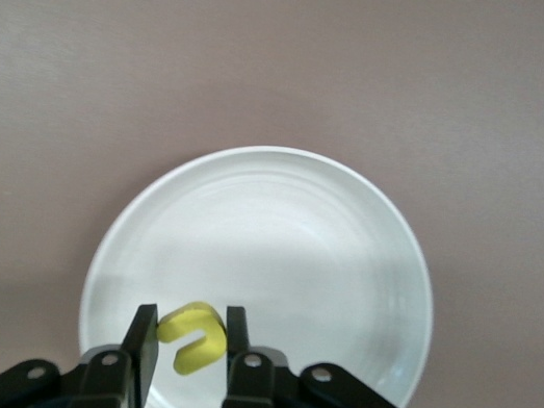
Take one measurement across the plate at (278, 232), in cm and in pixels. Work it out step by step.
Real size ≈ 18.7 cm
Opposite edges: (105, 235), (431, 293)
Size in pixels = √((431 - 105)² + (293 - 235)²) = 331 px
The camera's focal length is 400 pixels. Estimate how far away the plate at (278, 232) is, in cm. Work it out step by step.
Distance = focal length × real size / size in pixels = 400 × 18.7 / 331 = 22.6 cm
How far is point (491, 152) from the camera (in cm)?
26.0
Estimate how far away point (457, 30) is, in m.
0.255
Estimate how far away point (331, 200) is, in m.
0.237
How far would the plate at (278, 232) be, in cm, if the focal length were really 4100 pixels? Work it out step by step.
Distance = focal length × real size / size in pixels = 4100 × 18.7 / 331 = 231.6 cm
